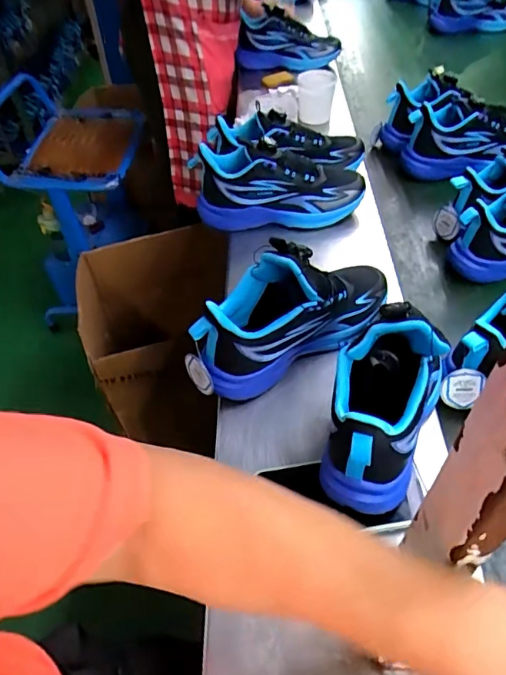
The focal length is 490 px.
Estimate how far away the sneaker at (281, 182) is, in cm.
77.4
